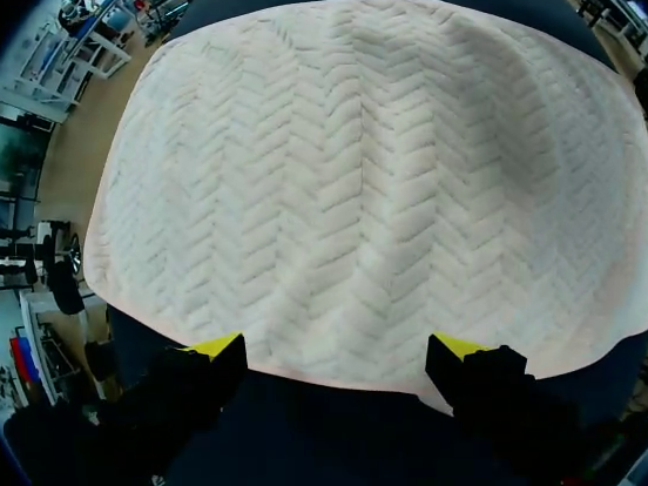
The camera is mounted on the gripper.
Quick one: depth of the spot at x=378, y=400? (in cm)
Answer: About 14.0 cm
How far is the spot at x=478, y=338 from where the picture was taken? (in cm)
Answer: About 12.9 cm
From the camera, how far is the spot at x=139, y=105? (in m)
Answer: About 0.190 m
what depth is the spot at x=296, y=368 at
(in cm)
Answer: About 14.6 cm
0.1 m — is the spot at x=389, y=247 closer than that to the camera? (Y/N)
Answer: N
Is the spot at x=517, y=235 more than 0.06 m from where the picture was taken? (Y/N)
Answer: Y
